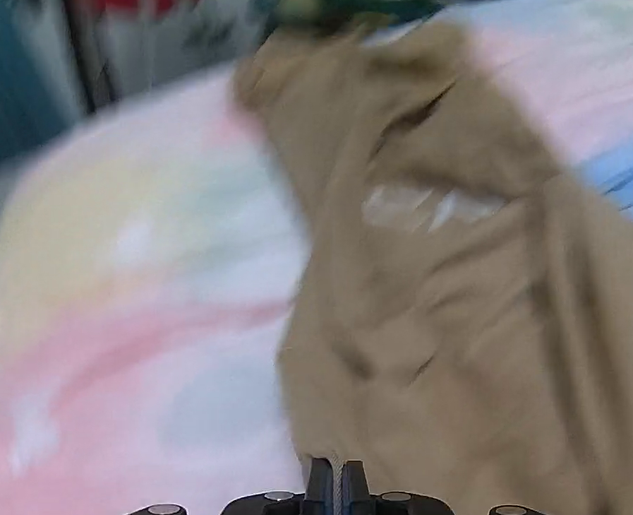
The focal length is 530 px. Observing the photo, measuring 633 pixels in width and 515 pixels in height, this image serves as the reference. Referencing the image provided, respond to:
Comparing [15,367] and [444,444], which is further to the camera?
[15,367]

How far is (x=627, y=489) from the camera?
0.593 feet

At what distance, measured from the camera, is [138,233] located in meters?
0.40

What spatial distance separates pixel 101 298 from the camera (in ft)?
1.17

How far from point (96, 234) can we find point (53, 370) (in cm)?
14.2

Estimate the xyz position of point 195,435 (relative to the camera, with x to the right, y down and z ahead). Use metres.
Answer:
(-0.062, 0.089, 0.254)

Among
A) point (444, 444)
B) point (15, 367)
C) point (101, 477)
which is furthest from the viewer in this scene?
point (15, 367)

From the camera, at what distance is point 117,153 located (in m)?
0.51

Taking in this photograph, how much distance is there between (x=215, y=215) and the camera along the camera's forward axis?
15.74 inches

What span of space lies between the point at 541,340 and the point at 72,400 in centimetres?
27.0

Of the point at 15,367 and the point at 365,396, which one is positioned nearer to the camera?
the point at 365,396

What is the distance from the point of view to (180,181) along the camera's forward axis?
1.464 feet

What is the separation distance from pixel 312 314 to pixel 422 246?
87mm

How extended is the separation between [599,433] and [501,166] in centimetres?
22.4

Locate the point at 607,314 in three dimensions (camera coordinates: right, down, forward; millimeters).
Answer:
(150, 24, 243)

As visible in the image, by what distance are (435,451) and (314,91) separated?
0.38 metres

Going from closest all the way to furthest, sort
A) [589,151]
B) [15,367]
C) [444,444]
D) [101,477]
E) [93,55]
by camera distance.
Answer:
[444,444]
[101,477]
[15,367]
[589,151]
[93,55]

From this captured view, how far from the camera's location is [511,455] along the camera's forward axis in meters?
0.21

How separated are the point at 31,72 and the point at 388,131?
5.109 feet

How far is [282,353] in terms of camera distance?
271mm

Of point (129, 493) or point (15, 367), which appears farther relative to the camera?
point (15, 367)

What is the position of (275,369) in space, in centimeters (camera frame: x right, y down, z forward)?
(-2.1, 5.7, 27.0)

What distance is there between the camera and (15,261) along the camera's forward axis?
1.419 ft
